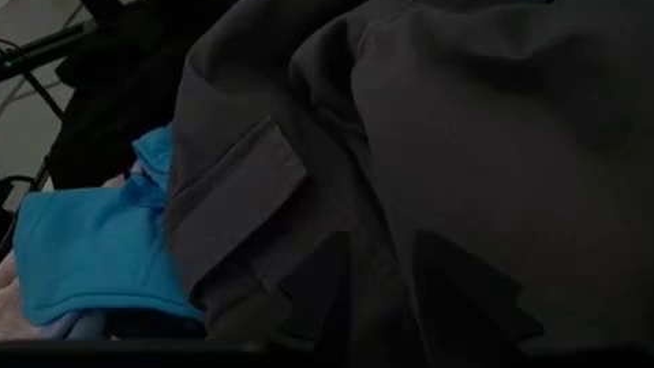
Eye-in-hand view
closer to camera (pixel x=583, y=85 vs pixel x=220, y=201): pixel x=583, y=85
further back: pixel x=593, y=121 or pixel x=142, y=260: pixel x=142, y=260
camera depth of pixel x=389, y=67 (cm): 15.6
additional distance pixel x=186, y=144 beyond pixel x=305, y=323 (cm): 18.5
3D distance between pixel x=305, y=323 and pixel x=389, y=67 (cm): 11.5
